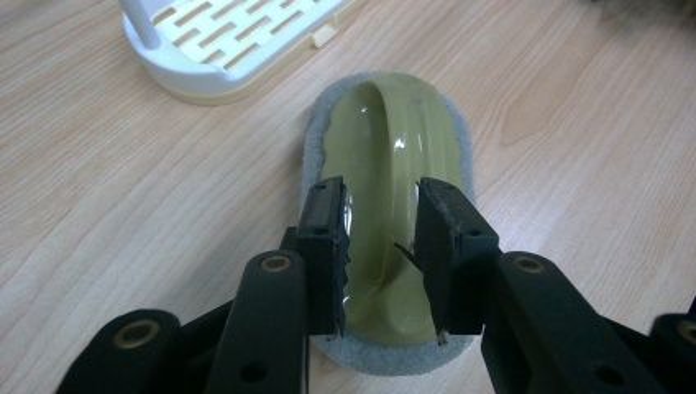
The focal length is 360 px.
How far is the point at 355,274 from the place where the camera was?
13.1 centimetres

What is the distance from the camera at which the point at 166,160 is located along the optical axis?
0.568ft

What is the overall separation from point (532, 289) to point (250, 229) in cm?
13.1

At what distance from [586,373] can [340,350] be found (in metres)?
0.101

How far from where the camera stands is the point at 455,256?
0.076 meters

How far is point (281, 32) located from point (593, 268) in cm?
20.3

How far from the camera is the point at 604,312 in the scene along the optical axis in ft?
0.578

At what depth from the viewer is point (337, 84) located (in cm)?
17.3

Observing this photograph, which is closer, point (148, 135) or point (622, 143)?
point (148, 135)

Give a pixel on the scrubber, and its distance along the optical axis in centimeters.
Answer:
(214,41), 18.0 centimeters

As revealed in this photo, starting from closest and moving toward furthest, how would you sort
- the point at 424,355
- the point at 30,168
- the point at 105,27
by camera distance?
the point at 424,355
the point at 30,168
the point at 105,27

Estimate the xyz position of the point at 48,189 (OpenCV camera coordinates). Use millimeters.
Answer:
(-138, -4, 163)

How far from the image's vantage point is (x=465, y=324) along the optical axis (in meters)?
0.080

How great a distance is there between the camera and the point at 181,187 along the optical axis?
170mm

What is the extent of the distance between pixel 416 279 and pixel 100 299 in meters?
0.134

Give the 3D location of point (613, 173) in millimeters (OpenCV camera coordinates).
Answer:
(150, -14, 200)

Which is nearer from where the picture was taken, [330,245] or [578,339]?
[578,339]

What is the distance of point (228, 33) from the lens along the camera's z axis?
0.183 meters
